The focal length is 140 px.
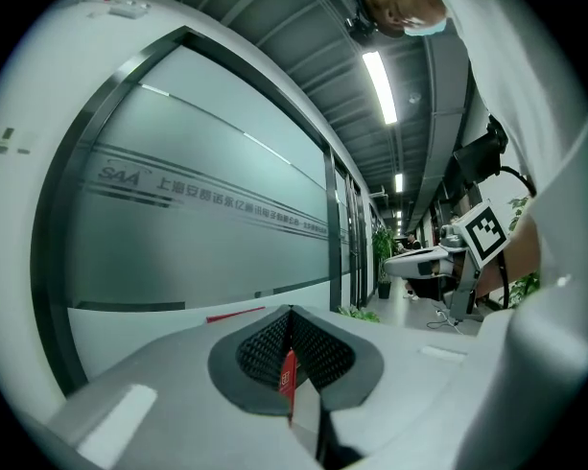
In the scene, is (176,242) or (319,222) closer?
(176,242)

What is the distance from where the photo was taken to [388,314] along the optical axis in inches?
92.99

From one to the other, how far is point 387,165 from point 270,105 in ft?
12.726

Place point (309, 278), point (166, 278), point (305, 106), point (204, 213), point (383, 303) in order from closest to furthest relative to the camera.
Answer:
point (166, 278)
point (204, 213)
point (309, 278)
point (305, 106)
point (383, 303)

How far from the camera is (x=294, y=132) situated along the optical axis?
4.334ft

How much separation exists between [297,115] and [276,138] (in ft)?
1.855

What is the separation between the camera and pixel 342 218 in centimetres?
205.6

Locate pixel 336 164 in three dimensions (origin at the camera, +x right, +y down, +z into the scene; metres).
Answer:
(0.690, -1.143, 2.169)

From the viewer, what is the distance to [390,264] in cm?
20.4

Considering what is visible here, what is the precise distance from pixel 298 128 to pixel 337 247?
4.768 ft

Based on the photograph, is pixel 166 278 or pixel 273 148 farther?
pixel 273 148

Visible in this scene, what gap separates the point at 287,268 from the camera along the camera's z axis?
105.9 cm

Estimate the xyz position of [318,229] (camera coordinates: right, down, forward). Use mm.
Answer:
(263, -56, 1509)

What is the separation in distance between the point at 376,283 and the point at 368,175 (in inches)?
134.62

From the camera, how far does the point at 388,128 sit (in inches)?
84.59

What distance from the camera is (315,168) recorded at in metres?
1.597

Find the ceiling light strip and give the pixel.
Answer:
(379, 74)

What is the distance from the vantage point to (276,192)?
103.6cm
